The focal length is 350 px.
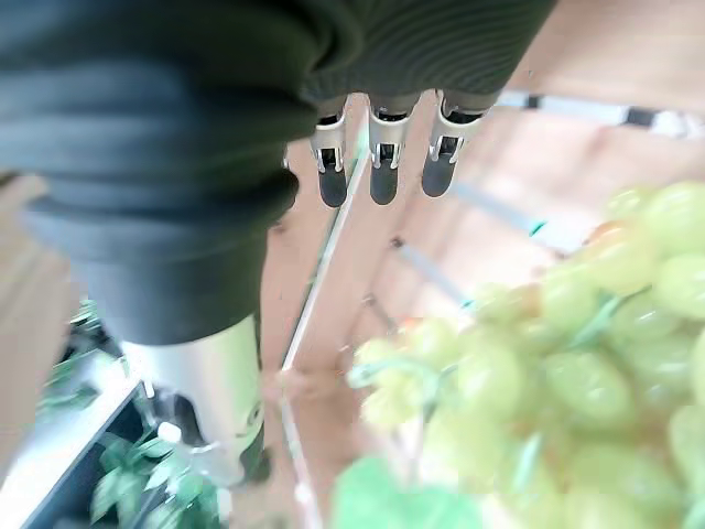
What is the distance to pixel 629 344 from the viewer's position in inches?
4.59

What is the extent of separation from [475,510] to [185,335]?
0.17m

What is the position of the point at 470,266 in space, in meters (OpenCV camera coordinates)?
(0.099, -0.011, 0.256)

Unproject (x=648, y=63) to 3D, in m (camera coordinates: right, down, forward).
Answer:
(0.155, -0.108, 0.170)

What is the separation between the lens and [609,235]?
0.394ft

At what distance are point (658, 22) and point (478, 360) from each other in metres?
0.19

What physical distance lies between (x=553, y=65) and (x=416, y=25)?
0.20 metres

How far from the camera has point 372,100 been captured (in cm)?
13.8

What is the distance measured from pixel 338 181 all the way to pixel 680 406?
6.04 inches

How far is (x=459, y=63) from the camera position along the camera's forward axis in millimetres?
78

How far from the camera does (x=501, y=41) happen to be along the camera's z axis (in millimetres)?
73

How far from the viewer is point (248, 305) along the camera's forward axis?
0.233ft

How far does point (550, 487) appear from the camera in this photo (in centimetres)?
10.9

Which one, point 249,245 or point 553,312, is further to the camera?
point 553,312

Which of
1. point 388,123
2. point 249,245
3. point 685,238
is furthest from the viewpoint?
point 388,123

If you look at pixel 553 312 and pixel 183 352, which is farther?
pixel 553 312

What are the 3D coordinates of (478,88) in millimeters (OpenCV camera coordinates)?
(36, -49, 88)

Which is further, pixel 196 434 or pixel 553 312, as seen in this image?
pixel 553 312

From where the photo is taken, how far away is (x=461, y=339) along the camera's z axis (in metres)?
0.15

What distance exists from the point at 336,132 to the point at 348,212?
14.0 centimetres

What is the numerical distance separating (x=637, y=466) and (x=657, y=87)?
6.94 inches

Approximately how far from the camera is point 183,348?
0.221 feet

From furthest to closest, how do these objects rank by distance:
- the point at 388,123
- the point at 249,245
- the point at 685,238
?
1. the point at 388,123
2. the point at 685,238
3. the point at 249,245
